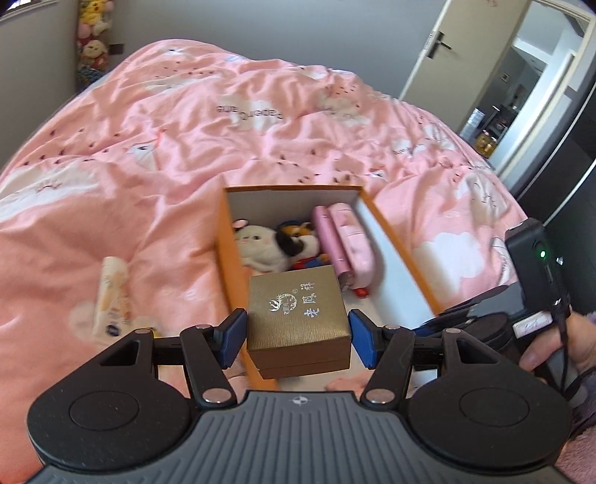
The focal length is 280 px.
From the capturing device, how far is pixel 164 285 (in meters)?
0.32

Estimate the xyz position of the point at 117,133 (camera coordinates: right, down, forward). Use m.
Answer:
(-0.388, -0.247, 0.464)

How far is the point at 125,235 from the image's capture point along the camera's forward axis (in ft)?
1.07

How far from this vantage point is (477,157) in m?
0.97

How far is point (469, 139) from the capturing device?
332.8cm

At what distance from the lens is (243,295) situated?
0.856ft

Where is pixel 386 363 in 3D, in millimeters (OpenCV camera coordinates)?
(26, 34, 76)

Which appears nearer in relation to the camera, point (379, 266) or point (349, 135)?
point (379, 266)

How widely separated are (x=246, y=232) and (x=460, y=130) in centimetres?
265.6

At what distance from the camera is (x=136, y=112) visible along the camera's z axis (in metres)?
0.50

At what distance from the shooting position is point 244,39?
1496 mm

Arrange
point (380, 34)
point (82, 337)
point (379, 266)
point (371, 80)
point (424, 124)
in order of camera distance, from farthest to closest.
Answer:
point (371, 80), point (380, 34), point (424, 124), point (379, 266), point (82, 337)

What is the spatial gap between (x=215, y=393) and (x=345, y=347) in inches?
3.47

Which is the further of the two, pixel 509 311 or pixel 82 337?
pixel 82 337

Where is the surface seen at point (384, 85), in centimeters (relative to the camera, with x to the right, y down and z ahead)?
(67.7, -129.4, 184.7)

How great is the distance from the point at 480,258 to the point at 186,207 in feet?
1.49

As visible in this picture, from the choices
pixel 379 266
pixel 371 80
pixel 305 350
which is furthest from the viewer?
pixel 371 80

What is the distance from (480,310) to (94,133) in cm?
70.4

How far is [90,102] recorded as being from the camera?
441 millimetres

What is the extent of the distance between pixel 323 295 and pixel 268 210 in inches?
10.10

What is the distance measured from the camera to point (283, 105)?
0.66 metres

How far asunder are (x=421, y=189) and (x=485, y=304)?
373 millimetres
